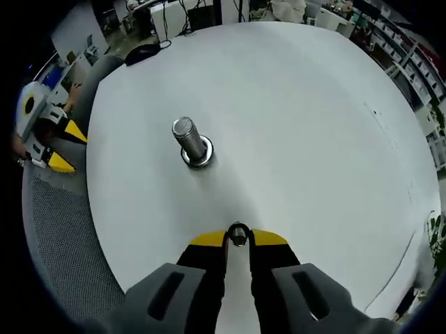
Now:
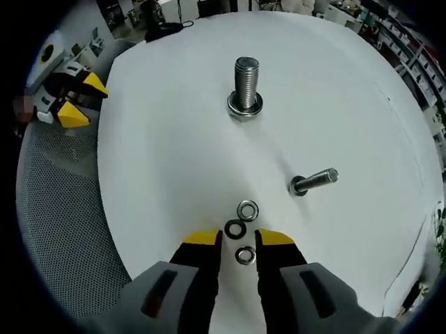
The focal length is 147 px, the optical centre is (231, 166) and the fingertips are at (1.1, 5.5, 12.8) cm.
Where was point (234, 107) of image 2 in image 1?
[187, 158]
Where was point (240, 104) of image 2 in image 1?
[191, 155]
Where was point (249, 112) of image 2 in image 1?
[199, 162]
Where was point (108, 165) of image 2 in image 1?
[98, 201]
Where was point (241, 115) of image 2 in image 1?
[193, 165]
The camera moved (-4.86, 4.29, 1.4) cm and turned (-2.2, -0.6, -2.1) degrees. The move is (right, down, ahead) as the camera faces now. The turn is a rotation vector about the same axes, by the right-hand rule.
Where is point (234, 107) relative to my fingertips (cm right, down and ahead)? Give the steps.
In image 1: (187, 158)
Lens distortion: small
Corrected for the turn = (187, 158) rotated by (2.2, 0.6, 2.1) degrees = (189, 151)
Parallax in x = 189 − 234 = -45 px
Pixels from centre = 189 − 231 = -42 px
Depth = (focal length × move right − pixels from centre × move ahead) ÷ parallax = (147 × (-4.86) − (-42) × 1.4) ÷ (-45) = (-714.42 − (-58.8)) ÷ (-45) = -655.62 ÷ (-45) = 14.6 cm
Right of the camera ≈ 0.3 cm
Down from the camera ≈ -6.3 cm
From the fingertips = (right, down, depth) − fingertips = (0.3, -6.3, 14.6) − (1.1, 5.5, 12.8) = (-0.8, -11.8, 1.8) cm
If I closed now, would that point be between the fingertips? no
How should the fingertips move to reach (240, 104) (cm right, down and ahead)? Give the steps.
In image 1: (191, 155)
Lens distortion: small
Corrected for the turn = (191, 155) rotated by (2.2, 0.6, 2.1) degrees = (193, 148)
Parallax in x = 193 − 240 = -47 px
Pixels from centre = 193 − 231 = -38 px
Depth = (focal length × move right − pixels from centre × move ahead) ÷ parallax = (147 × (-4.86) − (-38) × 1.4) ÷ (-47) = (-714.42 − (-53.2)) ÷ (-47) = -661.22 ÷ (-47) = 14.1 cm
Right of the camera ≈ 0.8 cm
Down from the camera ≈ -6.5 cm
From the fingertips = (right, down, depth) − fingertips = (0.8, -6.5, 14.1) − (1.1, 5.5, 12.8) = (-0.3, -12.0, 1.3) cm
If I closed now, would that point be between the fingertips? no
